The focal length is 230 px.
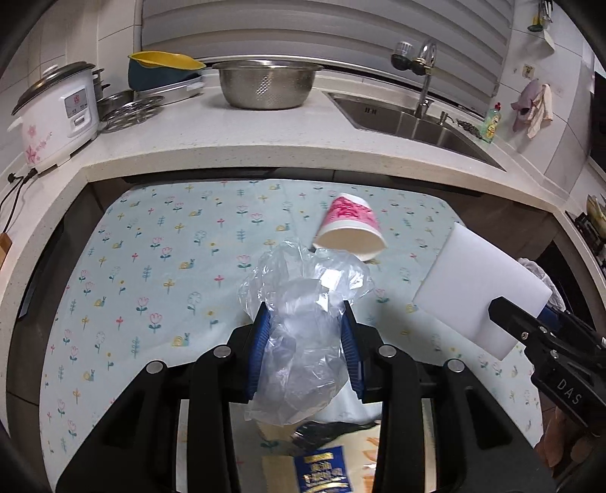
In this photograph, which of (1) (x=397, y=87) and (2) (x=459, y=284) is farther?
(1) (x=397, y=87)

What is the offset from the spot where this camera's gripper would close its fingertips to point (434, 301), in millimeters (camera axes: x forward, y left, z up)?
(21, -98, -7)

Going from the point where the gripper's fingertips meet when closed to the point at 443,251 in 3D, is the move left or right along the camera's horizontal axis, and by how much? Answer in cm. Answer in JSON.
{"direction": "right", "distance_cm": 9.9}

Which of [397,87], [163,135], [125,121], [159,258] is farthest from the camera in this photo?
[397,87]

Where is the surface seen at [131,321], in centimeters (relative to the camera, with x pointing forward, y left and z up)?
(19.8, 19.2, -8.3)

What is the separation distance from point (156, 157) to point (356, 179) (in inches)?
14.02

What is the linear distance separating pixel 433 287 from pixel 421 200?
312mm

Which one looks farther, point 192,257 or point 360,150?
point 360,150

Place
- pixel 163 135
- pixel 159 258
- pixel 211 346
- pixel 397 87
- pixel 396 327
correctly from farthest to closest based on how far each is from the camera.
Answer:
pixel 397 87
pixel 163 135
pixel 159 258
pixel 396 327
pixel 211 346

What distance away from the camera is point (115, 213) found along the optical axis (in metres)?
0.310

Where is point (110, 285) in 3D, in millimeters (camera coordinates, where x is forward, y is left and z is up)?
(221, 250, -51)

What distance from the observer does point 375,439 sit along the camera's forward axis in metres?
0.126

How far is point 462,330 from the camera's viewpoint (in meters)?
0.139

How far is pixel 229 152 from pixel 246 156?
28 millimetres

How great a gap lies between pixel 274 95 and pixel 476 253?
0.494 meters

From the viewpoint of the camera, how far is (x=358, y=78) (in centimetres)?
72.7

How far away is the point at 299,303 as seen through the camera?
0.108m

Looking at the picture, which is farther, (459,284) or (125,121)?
(125,121)

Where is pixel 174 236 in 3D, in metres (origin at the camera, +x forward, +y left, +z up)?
(0.287, 0.177, 0.013)

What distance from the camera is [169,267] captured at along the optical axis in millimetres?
253

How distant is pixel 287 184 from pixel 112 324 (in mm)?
336

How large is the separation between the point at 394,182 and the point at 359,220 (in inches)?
8.22

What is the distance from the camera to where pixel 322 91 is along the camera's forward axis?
0.708 m

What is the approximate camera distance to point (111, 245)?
0.866 ft

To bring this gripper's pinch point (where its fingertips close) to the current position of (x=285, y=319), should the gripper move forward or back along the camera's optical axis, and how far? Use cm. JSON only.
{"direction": "back", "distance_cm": 2.6}

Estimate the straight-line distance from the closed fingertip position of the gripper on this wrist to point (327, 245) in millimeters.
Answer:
156

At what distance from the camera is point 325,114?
483 millimetres
